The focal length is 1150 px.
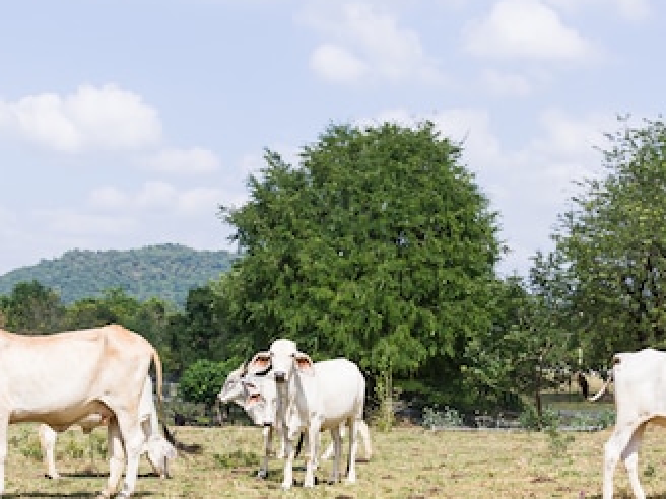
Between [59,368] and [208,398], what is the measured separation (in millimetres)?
34093

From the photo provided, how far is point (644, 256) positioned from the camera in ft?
117

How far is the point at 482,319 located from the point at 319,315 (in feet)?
19.8

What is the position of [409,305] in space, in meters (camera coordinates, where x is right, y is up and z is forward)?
(2.72, -2.00, 41.00)

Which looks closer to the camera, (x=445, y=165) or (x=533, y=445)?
(x=533, y=445)

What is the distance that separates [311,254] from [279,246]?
54.7 inches

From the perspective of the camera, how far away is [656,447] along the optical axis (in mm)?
24461

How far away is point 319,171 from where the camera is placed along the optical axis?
4452 cm

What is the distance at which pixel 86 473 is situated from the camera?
17.3 metres

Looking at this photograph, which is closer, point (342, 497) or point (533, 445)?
point (342, 497)

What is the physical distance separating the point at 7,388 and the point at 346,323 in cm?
2724

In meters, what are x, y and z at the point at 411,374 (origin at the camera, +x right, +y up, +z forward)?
(2.95, -4.71, 43.17)

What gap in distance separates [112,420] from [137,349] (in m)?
1.00

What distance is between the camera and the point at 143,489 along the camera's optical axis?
48.6ft

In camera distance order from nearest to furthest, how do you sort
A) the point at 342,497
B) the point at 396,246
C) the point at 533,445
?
the point at 342,497 → the point at 533,445 → the point at 396,246

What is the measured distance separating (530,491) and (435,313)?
27151 millimetres

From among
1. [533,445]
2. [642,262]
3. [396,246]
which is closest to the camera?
[533,445]

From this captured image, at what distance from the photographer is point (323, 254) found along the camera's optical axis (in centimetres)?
4185

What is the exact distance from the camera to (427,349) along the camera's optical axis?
42.0 meters

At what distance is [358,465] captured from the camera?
769 inches

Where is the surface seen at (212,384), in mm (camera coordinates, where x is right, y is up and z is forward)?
(-4948, -5543, 47246)

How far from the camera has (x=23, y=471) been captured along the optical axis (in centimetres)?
1719

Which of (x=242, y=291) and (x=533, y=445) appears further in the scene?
(x=242, y=291)
